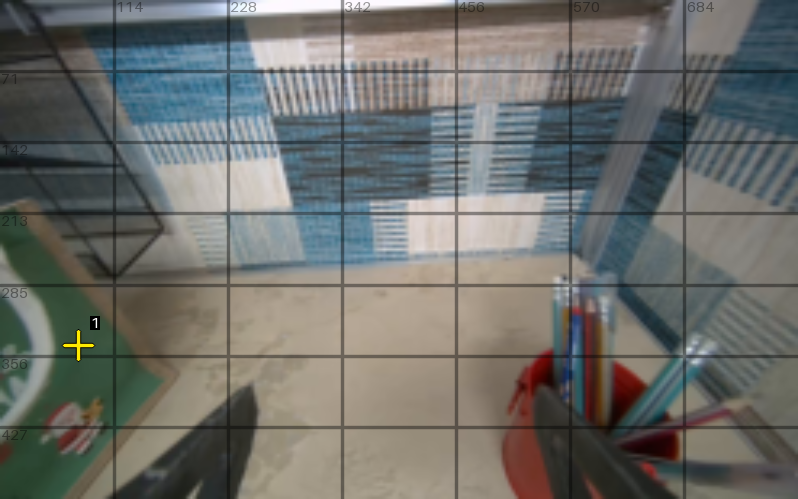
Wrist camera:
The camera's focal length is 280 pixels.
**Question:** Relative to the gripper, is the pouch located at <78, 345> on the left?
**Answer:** yes

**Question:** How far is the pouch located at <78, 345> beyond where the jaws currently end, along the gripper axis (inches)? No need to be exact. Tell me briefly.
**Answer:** Approximately 6in.

